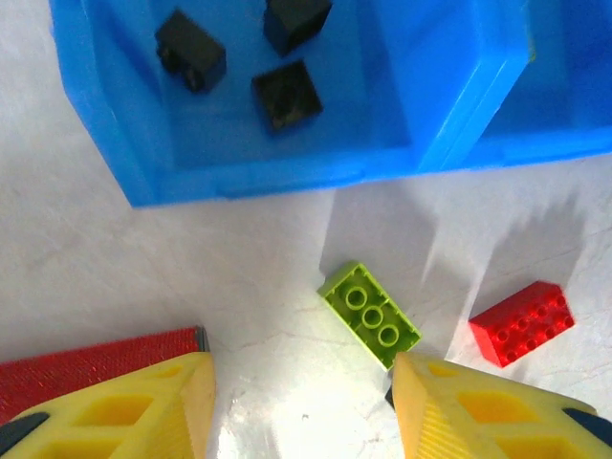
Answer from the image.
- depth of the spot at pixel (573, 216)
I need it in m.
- Around 0.276 m.
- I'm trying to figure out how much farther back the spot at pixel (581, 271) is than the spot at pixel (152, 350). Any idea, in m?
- 0.080 m more distance.
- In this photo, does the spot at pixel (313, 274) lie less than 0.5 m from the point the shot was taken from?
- yes
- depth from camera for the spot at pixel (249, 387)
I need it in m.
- It's 0.239 m away.
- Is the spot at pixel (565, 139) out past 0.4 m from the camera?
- no
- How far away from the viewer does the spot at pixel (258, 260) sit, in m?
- Looks like 0.237 m.
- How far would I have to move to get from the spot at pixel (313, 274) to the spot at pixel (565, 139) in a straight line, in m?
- Around 0.166 m.
